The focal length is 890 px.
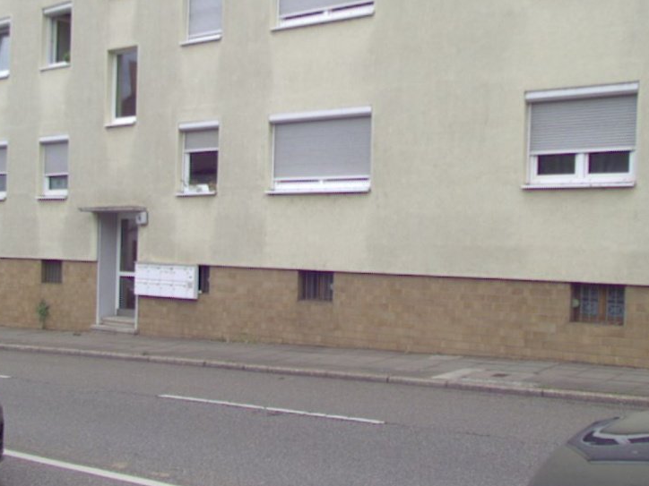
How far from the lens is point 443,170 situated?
14114 mm

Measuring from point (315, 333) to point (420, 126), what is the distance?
394 centimetres

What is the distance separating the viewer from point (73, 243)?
19469 millimetres

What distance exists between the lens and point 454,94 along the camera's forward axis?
14.0m

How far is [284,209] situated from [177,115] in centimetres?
329

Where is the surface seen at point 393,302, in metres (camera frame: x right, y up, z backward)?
(1.13, -0.94, -14.62)

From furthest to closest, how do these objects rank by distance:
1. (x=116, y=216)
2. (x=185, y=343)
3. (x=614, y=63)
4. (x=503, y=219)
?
(x=116, y=216) > (x=185, y=343) > (x=503, y=219) > (x=614, y=63)

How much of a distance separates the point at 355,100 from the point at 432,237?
8.83 ft

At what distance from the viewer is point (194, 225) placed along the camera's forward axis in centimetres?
1728

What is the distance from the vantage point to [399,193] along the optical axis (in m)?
14.6

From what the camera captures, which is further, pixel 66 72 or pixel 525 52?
pixel 66 72

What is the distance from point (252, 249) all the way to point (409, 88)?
4152 mm

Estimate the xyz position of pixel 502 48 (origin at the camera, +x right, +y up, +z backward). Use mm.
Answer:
(2656, 2832, -13573)

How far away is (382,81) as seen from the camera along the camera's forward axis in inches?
583

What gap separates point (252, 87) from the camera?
16.5m

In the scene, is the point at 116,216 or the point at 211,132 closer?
the point at 211,132

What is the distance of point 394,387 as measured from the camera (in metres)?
11.8

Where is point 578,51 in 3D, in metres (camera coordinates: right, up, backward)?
(3.60, 2.64, -12.90)

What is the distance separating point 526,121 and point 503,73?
800 millimetres

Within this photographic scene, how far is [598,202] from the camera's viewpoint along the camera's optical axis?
12.7m

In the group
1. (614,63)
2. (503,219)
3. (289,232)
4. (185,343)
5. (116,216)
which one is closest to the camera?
(614,63)

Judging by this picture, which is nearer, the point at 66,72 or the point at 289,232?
the point at 289,232

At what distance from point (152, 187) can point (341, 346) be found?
5454 millimetres
